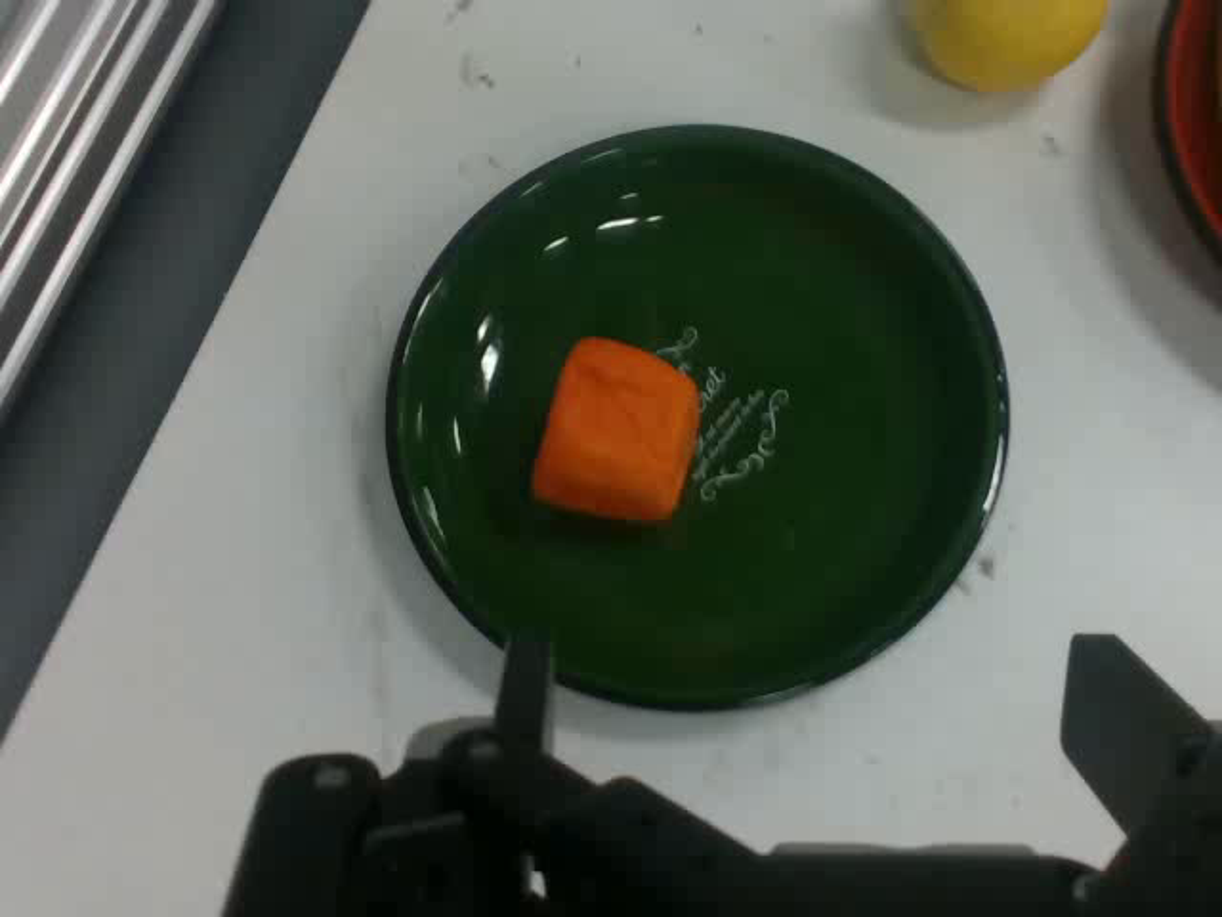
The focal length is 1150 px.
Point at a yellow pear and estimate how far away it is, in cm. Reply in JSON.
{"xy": [1007, 33], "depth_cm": 43.0}
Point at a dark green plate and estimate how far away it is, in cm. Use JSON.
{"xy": [862, 381], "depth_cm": 43.3}
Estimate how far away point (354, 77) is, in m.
0.49
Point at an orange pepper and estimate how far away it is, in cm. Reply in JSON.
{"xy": [611, 430], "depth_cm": 38.6}
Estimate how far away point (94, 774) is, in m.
0.42
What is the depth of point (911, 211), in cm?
43.1
